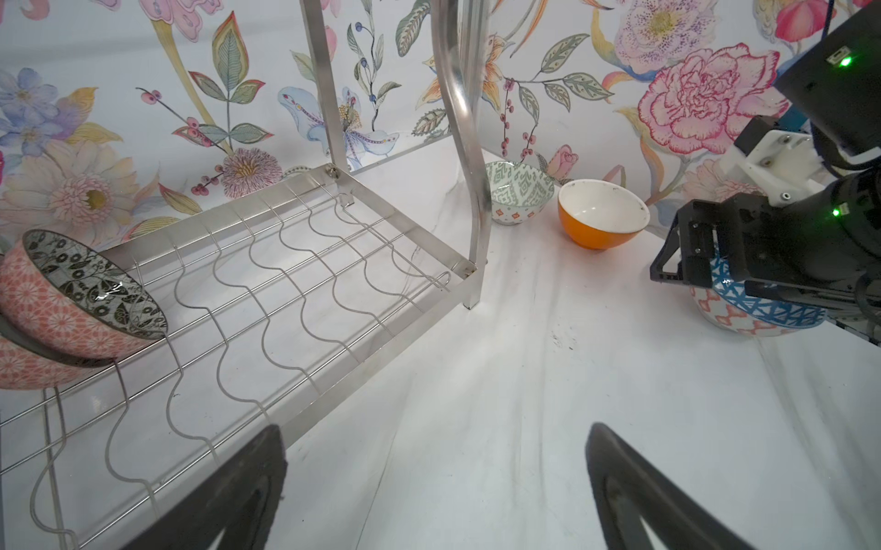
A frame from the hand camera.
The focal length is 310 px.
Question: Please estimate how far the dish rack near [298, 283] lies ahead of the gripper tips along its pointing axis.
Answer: 26.7cm

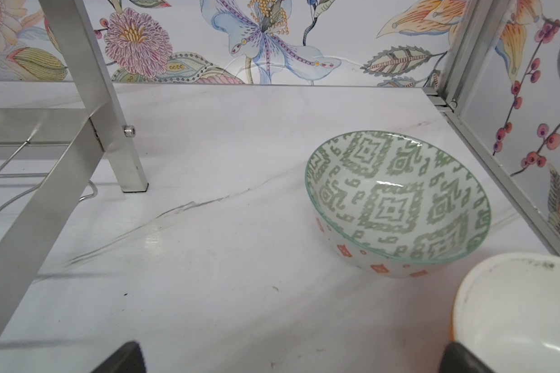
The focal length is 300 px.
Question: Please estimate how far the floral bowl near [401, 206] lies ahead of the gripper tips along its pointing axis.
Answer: 15.5cm

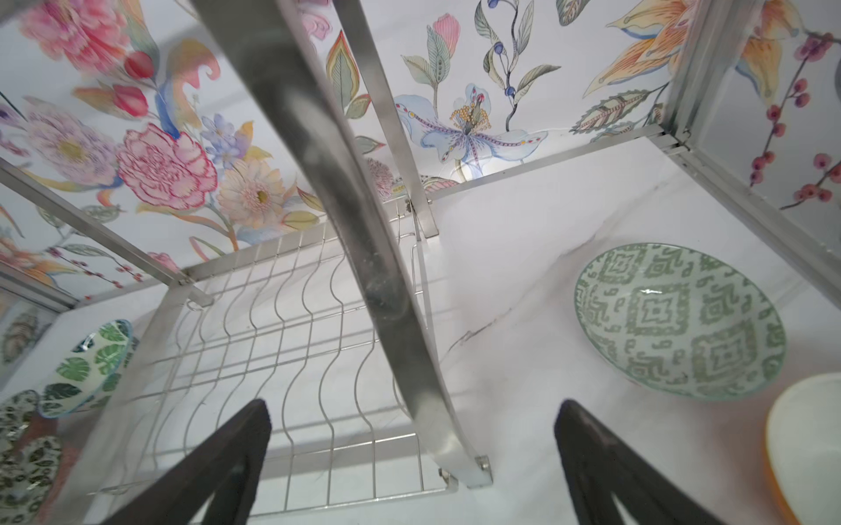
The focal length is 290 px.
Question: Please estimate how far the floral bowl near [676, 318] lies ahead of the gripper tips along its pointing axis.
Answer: 14.1cm

